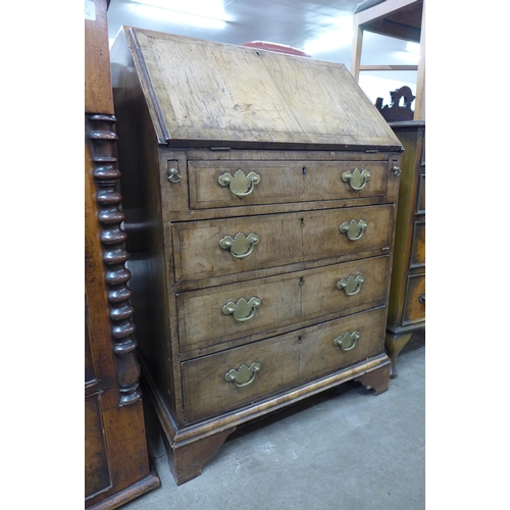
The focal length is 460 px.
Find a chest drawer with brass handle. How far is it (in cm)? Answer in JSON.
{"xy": [276, 240], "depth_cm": 118.6}
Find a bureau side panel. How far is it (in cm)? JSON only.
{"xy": [142, 223], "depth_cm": 119.5}
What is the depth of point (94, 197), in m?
0.969
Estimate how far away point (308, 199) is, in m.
1.205
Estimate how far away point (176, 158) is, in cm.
101.2
